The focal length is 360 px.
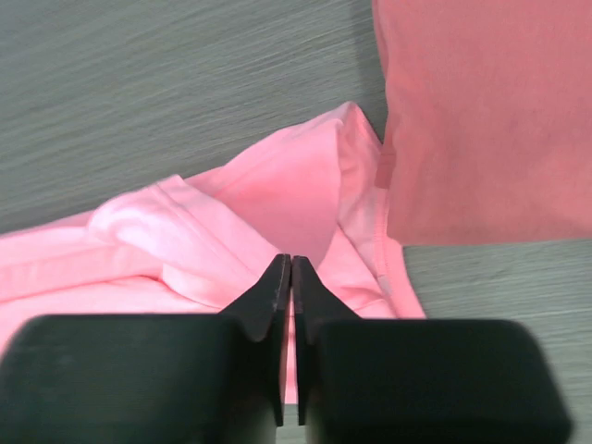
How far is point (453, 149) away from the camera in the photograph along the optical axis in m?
0.194

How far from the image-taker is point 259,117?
1.058 feet

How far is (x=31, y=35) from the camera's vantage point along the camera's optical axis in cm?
40.0

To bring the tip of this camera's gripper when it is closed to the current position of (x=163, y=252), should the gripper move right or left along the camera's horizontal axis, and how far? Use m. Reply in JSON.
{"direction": "left", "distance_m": 0.106}

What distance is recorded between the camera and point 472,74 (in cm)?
19.9

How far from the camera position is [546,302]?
0.257 m

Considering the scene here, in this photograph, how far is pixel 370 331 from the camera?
0.034 metres

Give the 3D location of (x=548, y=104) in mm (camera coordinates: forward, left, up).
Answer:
(186, -130, 61)

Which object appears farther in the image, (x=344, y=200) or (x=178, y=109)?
(x=178, y=109)

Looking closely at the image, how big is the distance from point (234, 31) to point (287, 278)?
29.7 cm

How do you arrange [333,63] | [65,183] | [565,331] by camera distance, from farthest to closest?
1. [65,183]
2. [333,63]
3. [565,331]

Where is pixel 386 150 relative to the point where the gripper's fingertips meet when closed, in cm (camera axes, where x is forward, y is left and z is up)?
(8.4, -6.0, 6.4)

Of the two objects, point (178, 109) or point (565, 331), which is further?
point (178, 109)

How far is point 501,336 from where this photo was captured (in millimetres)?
34

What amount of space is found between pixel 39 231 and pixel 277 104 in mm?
283

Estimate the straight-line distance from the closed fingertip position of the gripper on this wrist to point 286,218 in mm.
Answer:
160

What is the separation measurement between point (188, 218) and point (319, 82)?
0.520 ft

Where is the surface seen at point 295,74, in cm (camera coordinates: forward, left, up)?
(31.5, 0.2, 12.8)

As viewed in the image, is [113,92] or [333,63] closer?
[333,63]

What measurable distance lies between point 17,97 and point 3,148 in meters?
0.059

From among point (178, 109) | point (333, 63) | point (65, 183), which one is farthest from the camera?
point (65, 183)

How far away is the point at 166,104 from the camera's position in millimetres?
349

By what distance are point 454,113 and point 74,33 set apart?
40.2cm

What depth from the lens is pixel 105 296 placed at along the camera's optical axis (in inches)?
14.09

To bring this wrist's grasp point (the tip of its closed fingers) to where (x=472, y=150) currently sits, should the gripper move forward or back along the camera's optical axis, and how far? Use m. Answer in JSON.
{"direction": "forward", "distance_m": 0.042}

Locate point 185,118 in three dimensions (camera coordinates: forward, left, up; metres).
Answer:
(0.343, 0.106, 0.097)

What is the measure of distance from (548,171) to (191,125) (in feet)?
0.937
